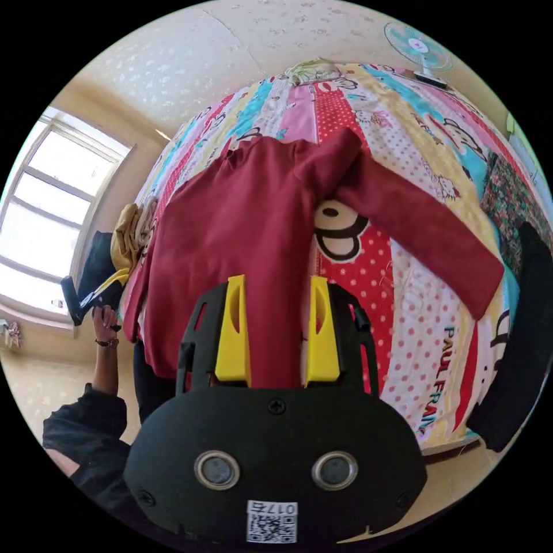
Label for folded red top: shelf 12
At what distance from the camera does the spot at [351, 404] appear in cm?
Approximately 4.3 centimetres.
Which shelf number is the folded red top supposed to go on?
The folded red top should go on shelf 12.
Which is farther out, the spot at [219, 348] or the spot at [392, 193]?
The spot at [392, 193] is more distant.
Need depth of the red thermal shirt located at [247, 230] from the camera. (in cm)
Its depth is about 25.2 centimetres.
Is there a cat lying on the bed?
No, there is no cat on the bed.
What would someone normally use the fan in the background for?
Blowing air to keep cool
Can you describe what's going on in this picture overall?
A dark red long-sleeved top is spread out on a bed with a colourful striped and polka-dot cover. A black gripper with yellow jaws reaches towards it, and a person's arm holding another black and yellow tool is visible on the left. There is a bright window on the left and a fan in the background.
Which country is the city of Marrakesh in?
Marrakesh is in Morocco.
